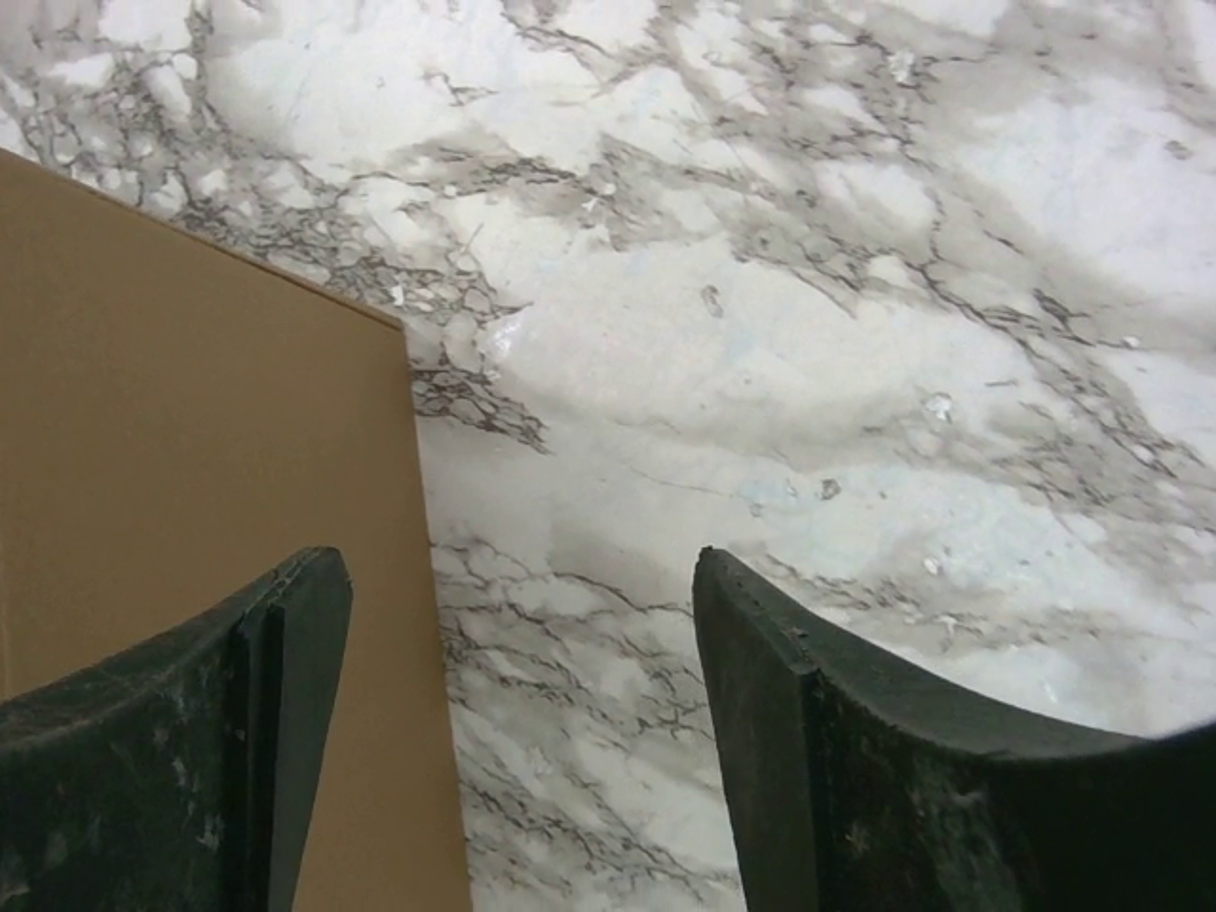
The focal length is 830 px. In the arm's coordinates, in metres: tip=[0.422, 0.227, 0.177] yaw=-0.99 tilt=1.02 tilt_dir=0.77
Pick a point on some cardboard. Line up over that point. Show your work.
Cardboard: at (69, 413)
Going straight down, the gripper lands at: (661, 564)
Offset right in the picture ≈ -0.103 m
Offset up in the picture ≈ 0.034 m
Picture right, in the arm's axes = (cos(yaw), sin(yaw)) = (cos(-0.99), sin(-0.99)) = (0.549, -0.836)
Picture up, in the arm's axes = (-sin(yaw), cos(yaw)) = (0.836, 0.549)
Move = offset right × picture right + offset up × picture up = -0.103 × (0.549, -0.836) + 0.034 × (0.836, 0.549) = (-0.028, 0.105) m
New position = tip + move = (0.422, 0.227) + (-0.028, 0.105) = (0.394, 0.332) m
Length of the move = √((-0.028)² + 0.105²) = 0.109 m
Already lined up (within 0.02 m)? 0.109 ≥ 0.02, so no
